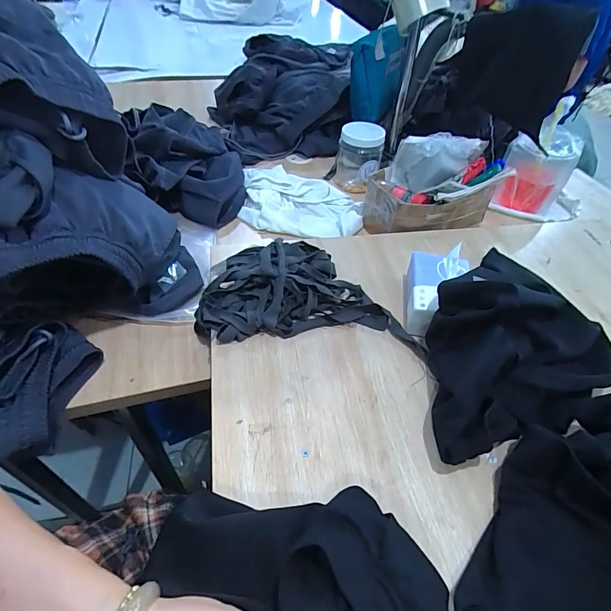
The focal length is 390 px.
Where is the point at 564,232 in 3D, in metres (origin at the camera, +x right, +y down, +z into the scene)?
(0.484, -0.137, 0.729)

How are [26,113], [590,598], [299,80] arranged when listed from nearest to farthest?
1. [590,598]
2. [26,113]
3. [299,80]

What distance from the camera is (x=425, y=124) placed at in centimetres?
92.7

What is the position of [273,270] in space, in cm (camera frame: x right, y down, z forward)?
(-4.3, -4.8, 52.6)

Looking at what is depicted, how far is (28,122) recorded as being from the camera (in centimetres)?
43.8

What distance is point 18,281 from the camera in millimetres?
427

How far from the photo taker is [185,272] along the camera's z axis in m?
0.651

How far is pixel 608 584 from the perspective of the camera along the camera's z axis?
0.333 m

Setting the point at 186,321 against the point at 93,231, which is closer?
the point at 93,231

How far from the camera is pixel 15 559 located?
24.8cm

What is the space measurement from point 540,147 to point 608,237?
20.9cm

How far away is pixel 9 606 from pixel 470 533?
367 mm

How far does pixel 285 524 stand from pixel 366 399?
0.175 meters

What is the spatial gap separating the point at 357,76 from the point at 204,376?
2.344 ft

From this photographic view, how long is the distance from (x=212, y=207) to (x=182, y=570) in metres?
0.598

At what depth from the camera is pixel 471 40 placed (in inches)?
26.67

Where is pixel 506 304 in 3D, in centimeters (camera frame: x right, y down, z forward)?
(22.6, -0.1, 43.7)

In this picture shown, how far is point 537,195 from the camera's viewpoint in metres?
0.794

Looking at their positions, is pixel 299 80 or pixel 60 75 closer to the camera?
pixel 60 75

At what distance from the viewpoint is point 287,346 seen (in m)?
0.519

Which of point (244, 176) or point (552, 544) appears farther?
point (244, 176)

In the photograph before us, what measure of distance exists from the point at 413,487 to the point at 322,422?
0.375 feet

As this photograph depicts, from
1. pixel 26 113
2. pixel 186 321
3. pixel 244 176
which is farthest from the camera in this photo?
pixel 244 176
